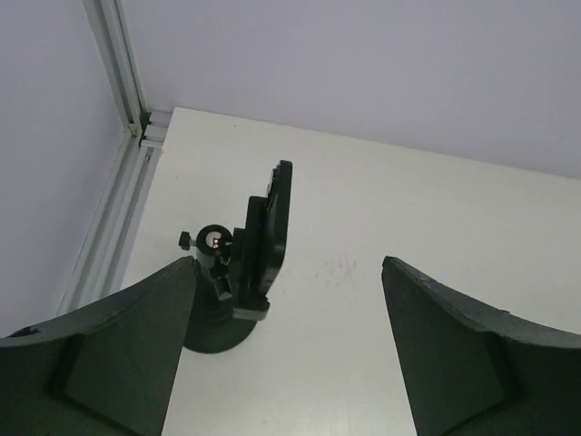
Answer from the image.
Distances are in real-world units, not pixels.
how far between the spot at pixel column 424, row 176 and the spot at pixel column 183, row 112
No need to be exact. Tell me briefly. Roughly 39 cm in a straight line.
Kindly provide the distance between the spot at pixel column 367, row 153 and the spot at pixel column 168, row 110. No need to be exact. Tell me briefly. ~32 cm
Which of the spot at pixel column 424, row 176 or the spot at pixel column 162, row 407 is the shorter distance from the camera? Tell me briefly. Going with the spot at pixel column 162, row 407.
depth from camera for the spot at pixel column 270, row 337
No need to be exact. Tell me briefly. Approximately 41 cm.
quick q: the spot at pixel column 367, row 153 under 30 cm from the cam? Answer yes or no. no
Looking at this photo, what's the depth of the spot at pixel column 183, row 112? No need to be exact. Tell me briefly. 55 cm.
